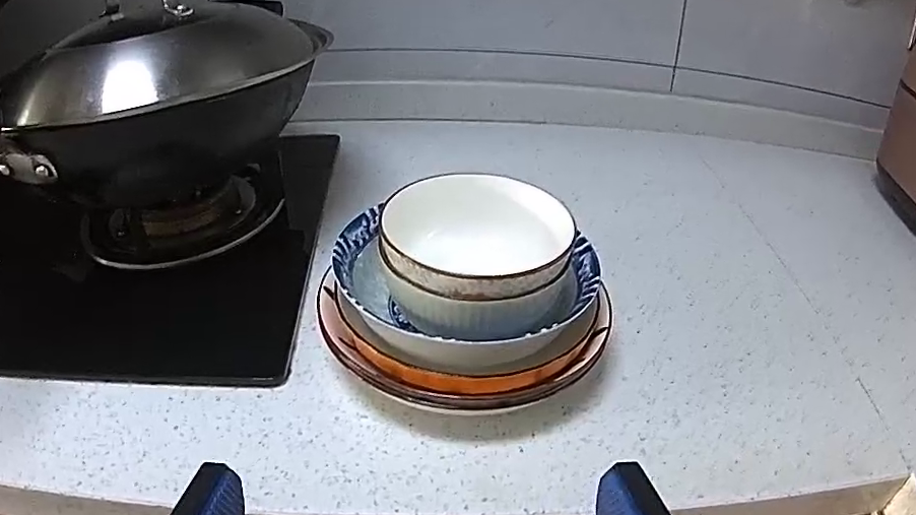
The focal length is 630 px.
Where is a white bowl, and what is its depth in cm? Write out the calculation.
Position in the image: (459, 236)
Edge pixels: (381, 237), (574, 237)
Size in pixels = 574 - 381 = 193 px
True size ≈ 11.3 cm
Depth = focal length * true size / size in pixels = 630 * 11.3 / 193 = 36.9 cm
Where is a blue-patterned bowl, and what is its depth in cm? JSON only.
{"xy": [369, 309], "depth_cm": 38.4}
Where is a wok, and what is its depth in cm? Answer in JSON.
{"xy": [137, 107], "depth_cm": 37.4}
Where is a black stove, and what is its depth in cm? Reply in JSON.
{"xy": [13, 291], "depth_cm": 49.2}
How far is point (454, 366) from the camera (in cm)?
35.4
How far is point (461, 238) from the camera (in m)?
0.369
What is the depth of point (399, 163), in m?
0.678
